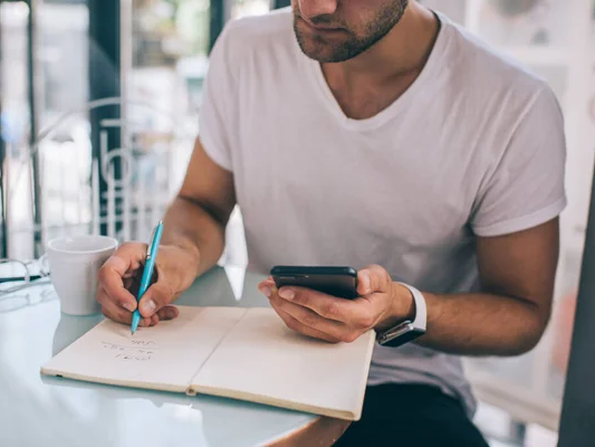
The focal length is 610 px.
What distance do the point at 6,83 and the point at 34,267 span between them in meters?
1.73

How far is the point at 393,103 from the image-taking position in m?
1.15

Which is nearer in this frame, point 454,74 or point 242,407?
point 242,407

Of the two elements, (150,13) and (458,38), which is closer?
(458,38)

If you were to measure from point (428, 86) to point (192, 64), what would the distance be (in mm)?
2393

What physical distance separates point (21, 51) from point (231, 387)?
2.39 m

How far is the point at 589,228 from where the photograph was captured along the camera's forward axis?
118 centimetres

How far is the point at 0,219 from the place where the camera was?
8.29ft

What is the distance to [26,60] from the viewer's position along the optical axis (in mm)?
2588

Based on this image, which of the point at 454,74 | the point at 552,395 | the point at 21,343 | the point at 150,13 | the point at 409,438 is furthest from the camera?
the point at 150,13

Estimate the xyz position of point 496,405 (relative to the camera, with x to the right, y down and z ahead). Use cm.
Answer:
(68, 62, 212)

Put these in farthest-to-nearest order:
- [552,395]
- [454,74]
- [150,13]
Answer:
[150,13] → [552,395] → [454,74]

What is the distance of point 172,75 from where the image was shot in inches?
130

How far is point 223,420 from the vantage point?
0.62 metres

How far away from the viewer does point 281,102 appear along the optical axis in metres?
1.25

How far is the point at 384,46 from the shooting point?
1.17m

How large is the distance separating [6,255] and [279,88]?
64.6 inches

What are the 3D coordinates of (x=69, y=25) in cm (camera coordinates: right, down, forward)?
(-104, -91, 280)

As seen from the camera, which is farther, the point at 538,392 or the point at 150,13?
the point at 150,13

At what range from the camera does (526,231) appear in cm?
110

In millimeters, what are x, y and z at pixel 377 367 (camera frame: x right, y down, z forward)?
(147, 263, 1128)

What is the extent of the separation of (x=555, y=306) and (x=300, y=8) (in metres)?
1.35

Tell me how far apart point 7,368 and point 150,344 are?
0.54 ft
